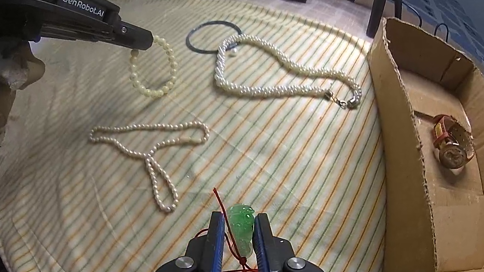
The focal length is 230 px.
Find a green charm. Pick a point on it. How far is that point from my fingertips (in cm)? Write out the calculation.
Where the fingertips would meet: at (237, 221), depth ≈ 12.9 cm
Green charm: at (241, 216), depth ≈ 12.4 cm
Forward = object depth - fingertip depth = 12.4 - 12.9 = -0.5 cm
Right of the fingertips ≈ 0.2 cm
Down from the fingertips ≈ -0.5 cm
Straight-line distance = √(forward² + right² + down²) = √((-0.5)² + 0.2² + (-0.5)²) = 0.7 cm
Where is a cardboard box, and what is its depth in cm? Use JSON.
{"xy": [428, 211], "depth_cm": 9.0}
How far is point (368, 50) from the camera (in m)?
0.236
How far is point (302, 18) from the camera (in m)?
0.266
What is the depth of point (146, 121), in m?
0.205
